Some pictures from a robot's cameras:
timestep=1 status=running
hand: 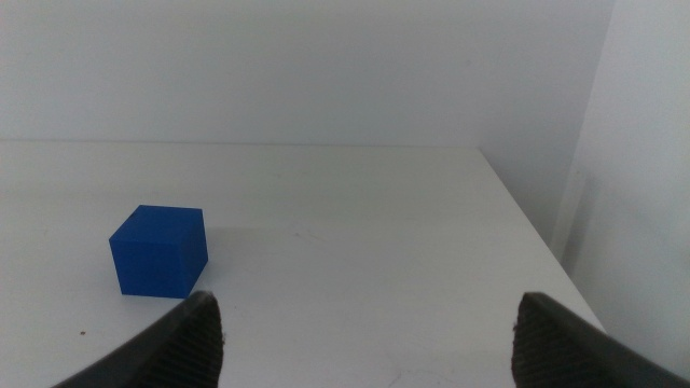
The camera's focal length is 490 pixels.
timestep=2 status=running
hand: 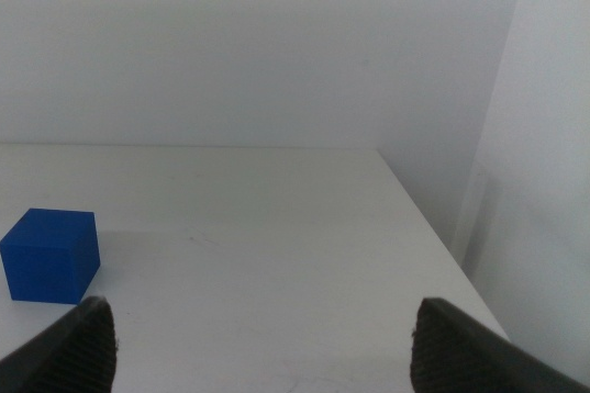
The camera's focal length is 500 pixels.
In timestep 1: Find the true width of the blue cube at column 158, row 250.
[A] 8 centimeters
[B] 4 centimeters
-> A
